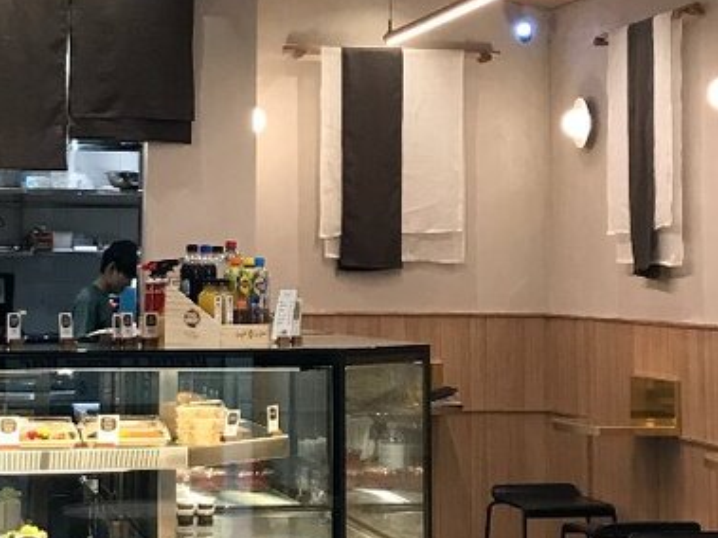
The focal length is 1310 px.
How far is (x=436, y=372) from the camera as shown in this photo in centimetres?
737

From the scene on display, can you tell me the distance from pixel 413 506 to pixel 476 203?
380cm

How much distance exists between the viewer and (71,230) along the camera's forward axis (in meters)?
6.92

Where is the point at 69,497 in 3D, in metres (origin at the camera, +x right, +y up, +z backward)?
(-0.83, -0.66, -3.74)

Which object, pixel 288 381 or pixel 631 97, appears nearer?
pixel 288 381

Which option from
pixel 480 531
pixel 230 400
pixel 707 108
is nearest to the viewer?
pixel 230 400

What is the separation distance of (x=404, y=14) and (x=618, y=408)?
2.51 metres

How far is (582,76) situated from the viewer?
7.37m

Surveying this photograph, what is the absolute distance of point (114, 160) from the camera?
22.3ft

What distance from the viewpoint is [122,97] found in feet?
21.2

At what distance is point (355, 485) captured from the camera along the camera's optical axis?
3817mm

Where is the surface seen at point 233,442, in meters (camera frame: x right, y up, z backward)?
(-0.37, -0.50, -3.81)

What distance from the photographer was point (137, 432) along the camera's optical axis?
3.74 meters

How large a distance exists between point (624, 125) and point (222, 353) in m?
3.66

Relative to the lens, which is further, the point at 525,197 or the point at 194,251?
the point at 525,197

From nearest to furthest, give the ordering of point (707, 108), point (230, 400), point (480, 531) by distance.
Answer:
point (230, 400)
point (707, 108)
point (480, 531)

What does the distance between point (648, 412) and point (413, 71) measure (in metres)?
2.30

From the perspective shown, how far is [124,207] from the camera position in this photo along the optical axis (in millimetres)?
6828

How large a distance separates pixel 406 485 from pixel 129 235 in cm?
327

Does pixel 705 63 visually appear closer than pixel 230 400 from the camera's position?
No

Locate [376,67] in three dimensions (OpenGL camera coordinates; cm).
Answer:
(9, 113, -735)

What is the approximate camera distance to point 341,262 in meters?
7.27

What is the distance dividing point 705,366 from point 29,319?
11.4 ft
